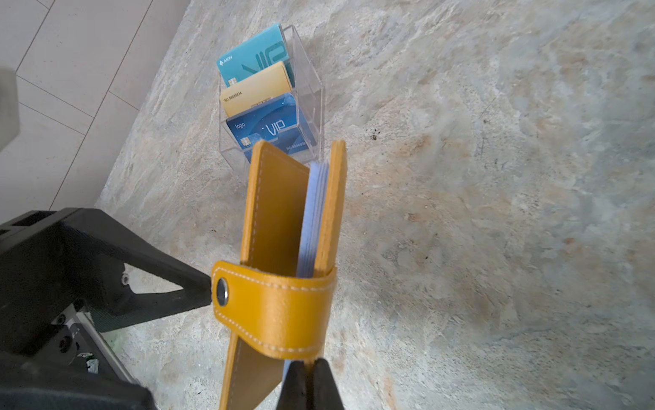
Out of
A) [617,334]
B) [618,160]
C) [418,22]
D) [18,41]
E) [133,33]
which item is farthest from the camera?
[133,33]

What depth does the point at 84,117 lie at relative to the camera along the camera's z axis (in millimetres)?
538

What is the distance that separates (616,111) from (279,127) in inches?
9.98

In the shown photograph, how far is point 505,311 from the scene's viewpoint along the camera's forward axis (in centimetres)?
19.1

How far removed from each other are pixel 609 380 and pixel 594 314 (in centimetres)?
3.1

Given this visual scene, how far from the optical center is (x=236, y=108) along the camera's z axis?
31.0 cm

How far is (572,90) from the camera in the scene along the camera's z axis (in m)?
0.218

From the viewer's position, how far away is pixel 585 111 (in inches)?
8.30

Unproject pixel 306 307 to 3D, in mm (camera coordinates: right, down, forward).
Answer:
(-6, 28, 81)

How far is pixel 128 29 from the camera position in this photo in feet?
1.890

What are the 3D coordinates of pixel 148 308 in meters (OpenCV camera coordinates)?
(-0.097, 0.052, 0.144)

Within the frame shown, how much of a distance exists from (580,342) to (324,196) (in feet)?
0.587

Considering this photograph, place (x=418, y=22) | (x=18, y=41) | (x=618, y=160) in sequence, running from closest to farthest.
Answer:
(x=618, y=160)
(x=418, y=22)
(x=18, y=41)

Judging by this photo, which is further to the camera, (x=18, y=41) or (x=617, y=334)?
(x=18, y=41)

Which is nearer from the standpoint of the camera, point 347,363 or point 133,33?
point 347,363

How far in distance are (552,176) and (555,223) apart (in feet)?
0.100

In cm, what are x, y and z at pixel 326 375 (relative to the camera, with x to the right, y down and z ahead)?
(-0.1, 4.7, 8.4)

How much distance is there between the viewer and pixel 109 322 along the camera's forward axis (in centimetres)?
14.7

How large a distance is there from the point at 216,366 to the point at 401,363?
0.184 meters

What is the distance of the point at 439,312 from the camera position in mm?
206

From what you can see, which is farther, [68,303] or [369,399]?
[369,399]

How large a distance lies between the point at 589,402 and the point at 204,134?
46.1 centimetres

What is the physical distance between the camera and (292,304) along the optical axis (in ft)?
0.263
